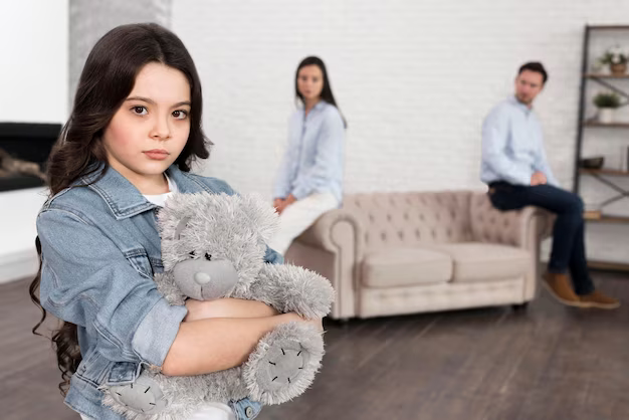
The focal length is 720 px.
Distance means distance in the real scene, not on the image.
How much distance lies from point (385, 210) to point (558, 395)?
6.62 ft

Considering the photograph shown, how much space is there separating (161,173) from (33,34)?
4791mm

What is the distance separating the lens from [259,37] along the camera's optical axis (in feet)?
24.7

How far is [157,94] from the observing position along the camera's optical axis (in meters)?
1.06

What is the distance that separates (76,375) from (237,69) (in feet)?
22.3

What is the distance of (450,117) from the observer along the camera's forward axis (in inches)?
271

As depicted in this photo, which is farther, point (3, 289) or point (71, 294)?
point (3, 289)

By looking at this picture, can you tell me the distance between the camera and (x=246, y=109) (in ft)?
25.0

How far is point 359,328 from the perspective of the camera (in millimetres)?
4340

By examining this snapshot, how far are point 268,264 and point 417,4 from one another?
624 centimetres

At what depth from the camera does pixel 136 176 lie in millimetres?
1154

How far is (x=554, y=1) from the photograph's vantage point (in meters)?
6.53

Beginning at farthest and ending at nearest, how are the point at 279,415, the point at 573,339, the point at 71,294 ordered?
the point at 573,339 > the point at 279,415 > the point at 71,294

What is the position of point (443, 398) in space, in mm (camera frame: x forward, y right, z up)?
(3178, 571, -833)

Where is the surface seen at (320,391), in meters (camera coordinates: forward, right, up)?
(3.21, 0.02, -0.81)

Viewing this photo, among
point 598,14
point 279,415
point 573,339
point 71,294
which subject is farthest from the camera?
point 598,14

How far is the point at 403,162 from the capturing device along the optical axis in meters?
7.07

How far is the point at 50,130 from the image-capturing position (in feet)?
18.3

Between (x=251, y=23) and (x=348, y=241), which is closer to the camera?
(x=348, y=241)

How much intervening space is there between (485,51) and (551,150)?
1.11 meters

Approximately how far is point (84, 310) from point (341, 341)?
3.10m

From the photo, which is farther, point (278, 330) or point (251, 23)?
point (251, 23)

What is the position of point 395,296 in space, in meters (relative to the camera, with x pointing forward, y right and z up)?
(4.50, 0.51, -0.54)
